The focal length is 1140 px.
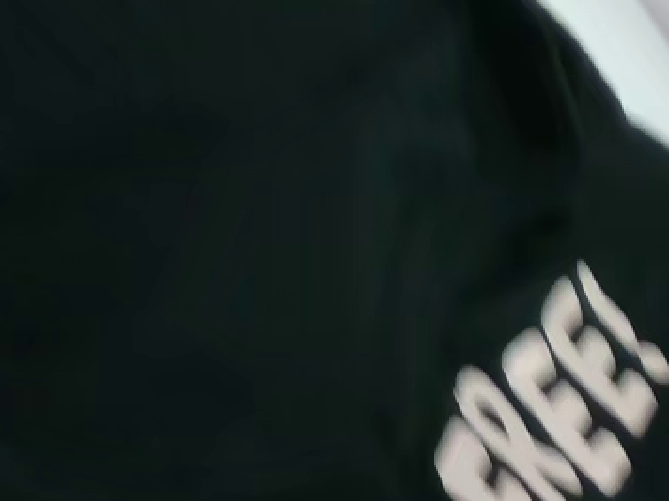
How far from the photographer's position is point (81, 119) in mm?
293

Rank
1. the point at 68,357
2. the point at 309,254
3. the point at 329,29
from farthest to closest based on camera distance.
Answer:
1. the point at 329,29
2. the point at 309,254
3. the point at 68,357

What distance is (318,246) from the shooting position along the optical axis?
33.4 centimetres

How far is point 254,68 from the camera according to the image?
0.37 m

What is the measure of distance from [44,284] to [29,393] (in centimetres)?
2.9

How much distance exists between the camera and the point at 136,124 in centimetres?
30.8

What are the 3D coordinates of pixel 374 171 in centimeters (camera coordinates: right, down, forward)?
(1.3, -2.6, 37.9)

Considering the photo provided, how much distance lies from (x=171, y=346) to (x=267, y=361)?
0.097ft

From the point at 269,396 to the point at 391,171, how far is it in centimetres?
12.8

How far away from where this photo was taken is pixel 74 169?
28.0 cm

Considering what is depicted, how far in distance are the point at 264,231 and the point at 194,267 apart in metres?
0.04

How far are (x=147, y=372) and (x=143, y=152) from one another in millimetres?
70

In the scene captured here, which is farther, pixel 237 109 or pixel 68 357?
pixel 237 109

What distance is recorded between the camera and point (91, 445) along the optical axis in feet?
0.76

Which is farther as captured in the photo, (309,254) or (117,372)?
(309,254)

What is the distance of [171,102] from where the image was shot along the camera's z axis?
12.79 inches

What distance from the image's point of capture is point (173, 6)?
0.35 metres

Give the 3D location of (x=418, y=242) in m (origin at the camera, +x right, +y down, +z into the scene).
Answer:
(0.027, -0.002, 0.375)

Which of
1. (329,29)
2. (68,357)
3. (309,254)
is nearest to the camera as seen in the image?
(68,357)

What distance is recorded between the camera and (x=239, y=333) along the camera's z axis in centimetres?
28.7

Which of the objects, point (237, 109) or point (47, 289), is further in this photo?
point (237, 109)

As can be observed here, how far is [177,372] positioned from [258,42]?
15.1 cm

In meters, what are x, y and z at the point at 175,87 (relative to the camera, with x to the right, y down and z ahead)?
(-0.045, -0.047, 0.331)
